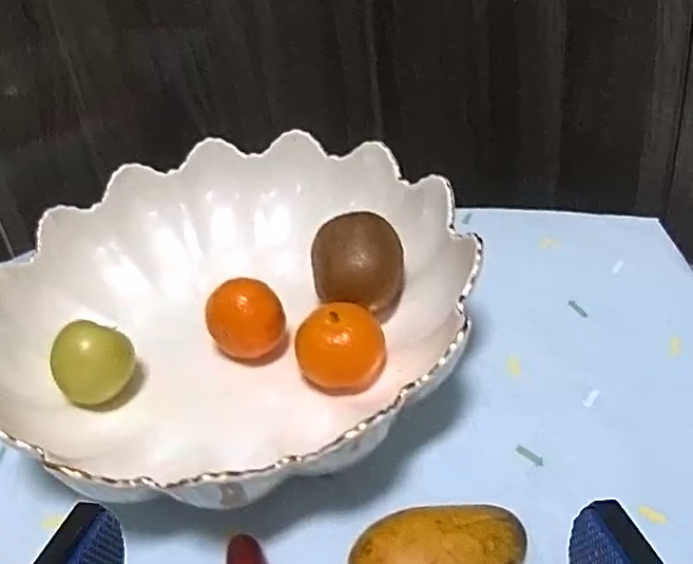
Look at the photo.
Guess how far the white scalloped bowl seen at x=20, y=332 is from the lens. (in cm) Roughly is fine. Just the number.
35
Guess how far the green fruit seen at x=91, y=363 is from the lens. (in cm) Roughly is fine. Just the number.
33
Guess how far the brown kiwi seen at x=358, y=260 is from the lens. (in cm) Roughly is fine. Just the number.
35
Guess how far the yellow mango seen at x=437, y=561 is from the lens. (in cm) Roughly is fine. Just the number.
23
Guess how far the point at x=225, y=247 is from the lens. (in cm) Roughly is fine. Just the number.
44
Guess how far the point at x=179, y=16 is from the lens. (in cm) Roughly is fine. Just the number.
57
